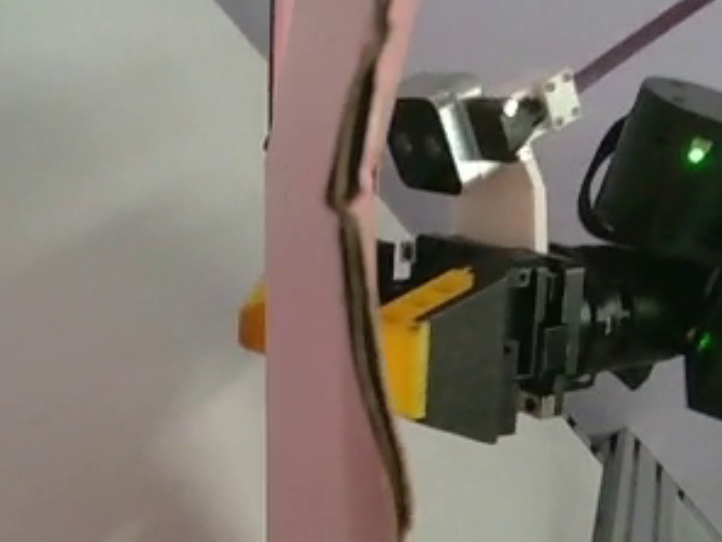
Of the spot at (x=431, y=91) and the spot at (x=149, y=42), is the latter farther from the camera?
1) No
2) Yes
2
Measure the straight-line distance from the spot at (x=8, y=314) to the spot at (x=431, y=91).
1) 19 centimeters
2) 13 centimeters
1
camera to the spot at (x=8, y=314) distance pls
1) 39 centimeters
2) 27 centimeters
1
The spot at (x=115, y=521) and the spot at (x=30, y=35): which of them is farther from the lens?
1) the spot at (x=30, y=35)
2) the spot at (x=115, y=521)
1
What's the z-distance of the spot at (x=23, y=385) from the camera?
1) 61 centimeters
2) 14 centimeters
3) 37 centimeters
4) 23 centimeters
3
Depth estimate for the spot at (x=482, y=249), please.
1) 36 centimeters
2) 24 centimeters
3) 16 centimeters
1
